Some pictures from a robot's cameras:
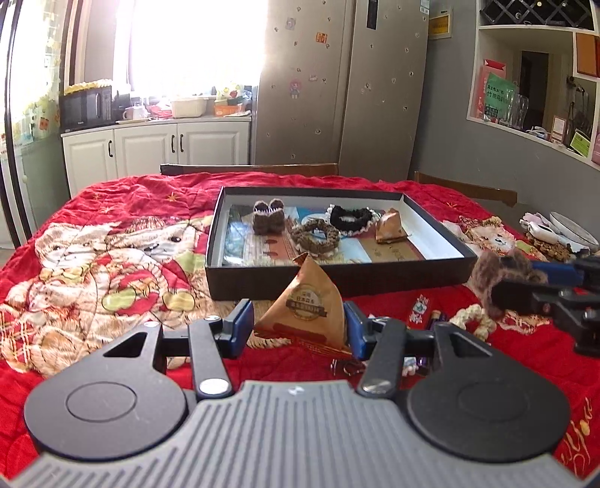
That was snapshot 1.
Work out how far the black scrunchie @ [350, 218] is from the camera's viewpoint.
42.1 cm from the camera.
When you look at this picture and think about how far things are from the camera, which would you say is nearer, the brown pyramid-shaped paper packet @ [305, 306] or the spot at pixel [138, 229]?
The brown pyramid-shaped paper packet @ [305, 306] sits closer.
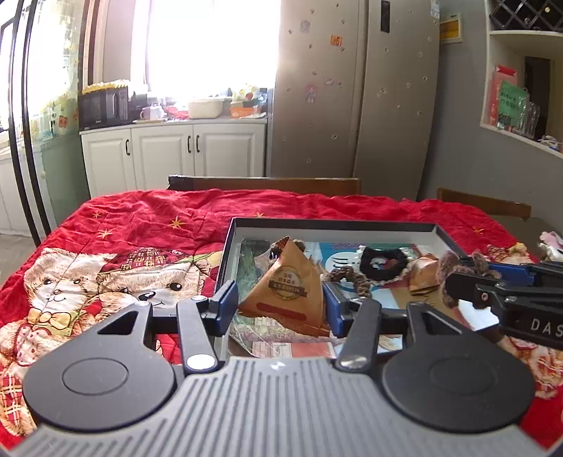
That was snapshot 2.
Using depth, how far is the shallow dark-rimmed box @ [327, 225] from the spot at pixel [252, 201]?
It comes to 16.4 cm.
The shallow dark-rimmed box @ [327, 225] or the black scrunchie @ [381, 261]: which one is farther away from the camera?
The shallow dark-rimmed box is the more distant one.
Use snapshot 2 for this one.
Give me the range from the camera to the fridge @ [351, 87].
The camera is 113.4 cm from the fridge @ [351, 87].
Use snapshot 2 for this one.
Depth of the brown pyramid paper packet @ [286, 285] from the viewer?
About 13.4 cm.
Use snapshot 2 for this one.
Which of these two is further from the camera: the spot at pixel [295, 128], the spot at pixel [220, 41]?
the spot at pixel [220, 41]
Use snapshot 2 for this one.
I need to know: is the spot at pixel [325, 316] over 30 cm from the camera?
No
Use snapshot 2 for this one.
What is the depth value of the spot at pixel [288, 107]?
That's 117.0 cm.
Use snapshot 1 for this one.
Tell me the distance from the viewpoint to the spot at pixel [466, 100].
Roughly 109.1 cm from the viewpoint.
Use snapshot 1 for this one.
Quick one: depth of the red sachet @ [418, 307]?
25.9 cm from the camera.
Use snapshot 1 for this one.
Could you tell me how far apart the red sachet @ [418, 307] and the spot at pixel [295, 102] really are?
Approximately 124.4 cm.
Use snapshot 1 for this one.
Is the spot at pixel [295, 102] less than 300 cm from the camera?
Yes
